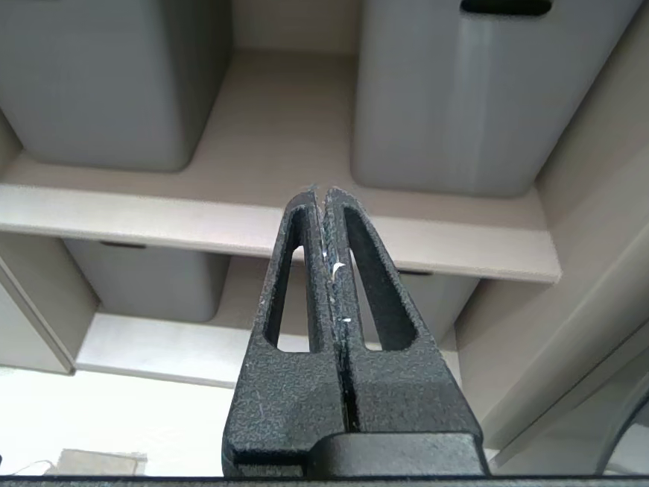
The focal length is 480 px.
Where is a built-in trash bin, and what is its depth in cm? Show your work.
Location: (493, 30)
Opposite edges: (360, 60), (594, 77)
Apparent span = √((594 - 360)² + (77 - 60)²) = 235 px
Actual span ≈ 23.0 cm
Distance = focal length × actual span / apparent span = 480 × 23.0 / 235 = 47.0 cm
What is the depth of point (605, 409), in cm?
51.8
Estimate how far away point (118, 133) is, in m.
0.602
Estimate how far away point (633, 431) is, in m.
0.389
